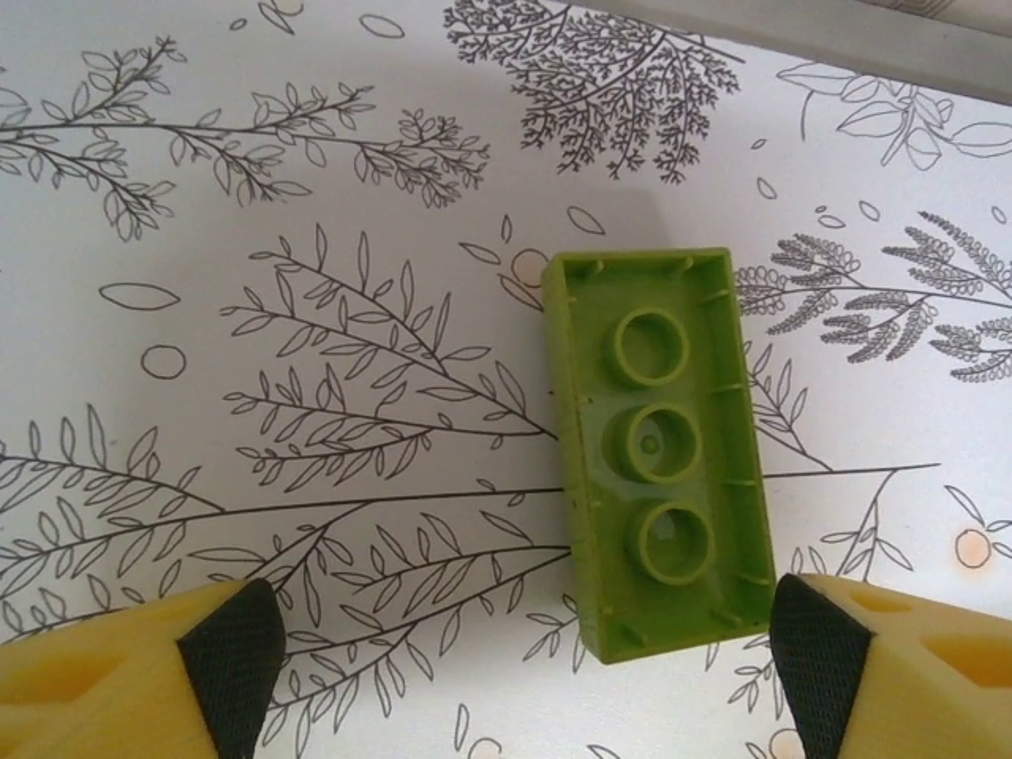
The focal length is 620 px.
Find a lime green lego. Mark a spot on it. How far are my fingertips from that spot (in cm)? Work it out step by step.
Where the fingertips would meet: pixel (523, 605), depth ≈ 9.4 cm
Lime green lego: pixel (672, 554), depth ≈ 10.2 cm
Forward = object depth − fingertip depth = 10.2 − 9.4 = 0.8 cm
Right of the fingertips ≈ 2.5 cm
Down from the fingertips ≈ -0.6 cm
Distance = √(forward² + right² + down²) = √(0.8² + 2.5² + (-0.6)²) = 2.7 cm
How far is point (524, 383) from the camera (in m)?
0.11
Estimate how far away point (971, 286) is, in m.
0.13
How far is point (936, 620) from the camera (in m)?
0.07
